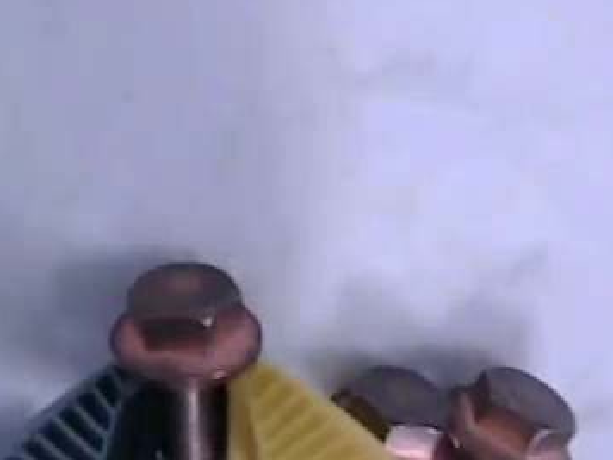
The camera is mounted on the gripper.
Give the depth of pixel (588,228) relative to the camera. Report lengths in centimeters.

12.3 cm

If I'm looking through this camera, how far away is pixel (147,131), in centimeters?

10.5 cm

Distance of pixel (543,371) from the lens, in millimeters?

134 mm

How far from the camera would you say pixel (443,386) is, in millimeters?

131 mm

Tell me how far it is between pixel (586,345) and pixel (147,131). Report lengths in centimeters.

7.9 cm

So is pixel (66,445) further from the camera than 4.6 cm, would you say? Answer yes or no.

yes

